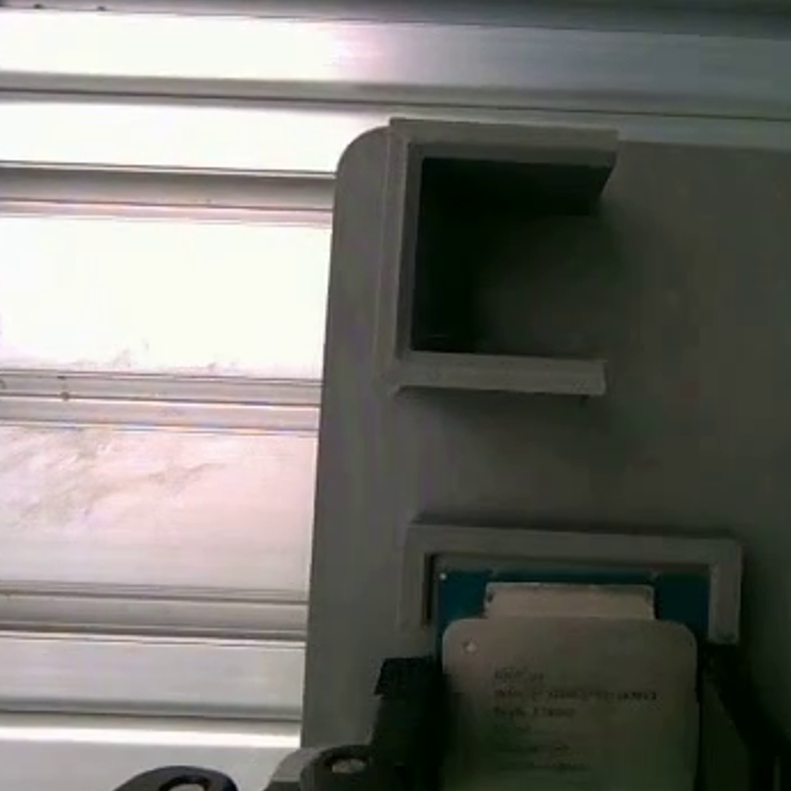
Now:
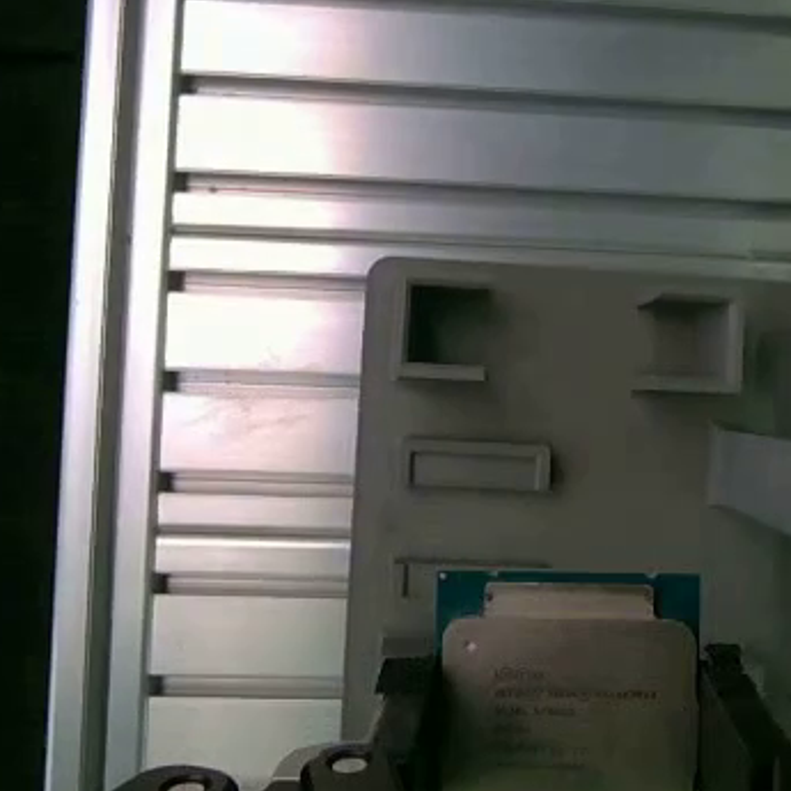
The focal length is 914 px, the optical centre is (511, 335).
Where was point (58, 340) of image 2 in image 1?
hidden
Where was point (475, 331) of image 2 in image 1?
[571, 288]
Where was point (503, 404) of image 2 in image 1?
[631, 447]
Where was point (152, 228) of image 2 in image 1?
out of view
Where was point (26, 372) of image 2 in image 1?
hidden
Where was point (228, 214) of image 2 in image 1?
[61, 50]
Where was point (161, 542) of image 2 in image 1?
out of view
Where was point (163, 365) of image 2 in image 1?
out of view
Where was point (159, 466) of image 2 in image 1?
out of view
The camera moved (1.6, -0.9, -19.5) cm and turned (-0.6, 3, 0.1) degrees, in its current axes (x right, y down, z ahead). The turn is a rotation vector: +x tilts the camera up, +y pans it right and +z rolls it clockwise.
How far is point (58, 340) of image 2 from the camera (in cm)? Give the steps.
In image 1: hidden, so can't triangulate
Depth by eye ≈ 116.2 cm
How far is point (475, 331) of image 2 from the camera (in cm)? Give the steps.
In image 1: (571, 288)
Lens distortion: small
With the camera's turn undone = (571, 288) rotated by (0.6, -3, -0.1) degrees = (523, 278)
Parallax in y = 278 − 331 = -53 px
Pixels from centre = 278 − 335 = -57 px
Depth = (focal length × move down − pixels from centre × move ahead) ÷ parallax = (914 × (-0.9) − (-57) × (-19.5)) ÷ (-53) = (-822.6 − 1111.5) ÷ (-53) = -1934.1 ÷ (-53) = 36.5 cm
